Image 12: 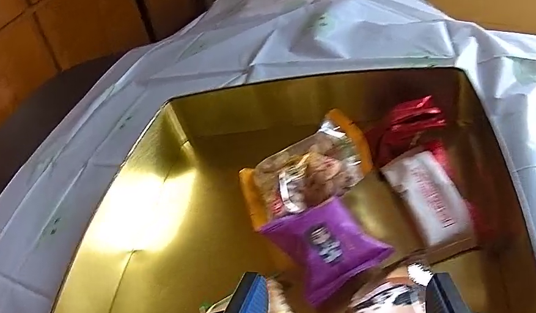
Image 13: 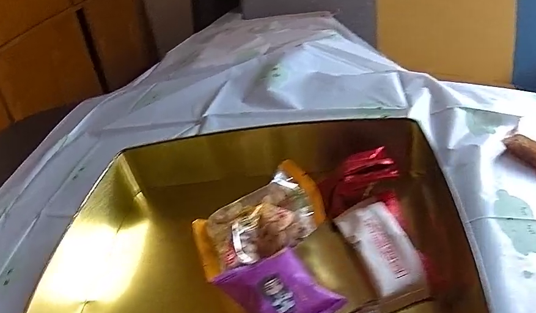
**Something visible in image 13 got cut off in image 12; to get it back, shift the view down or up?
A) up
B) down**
A) up

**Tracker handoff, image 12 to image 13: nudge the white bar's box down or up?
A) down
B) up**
A) down

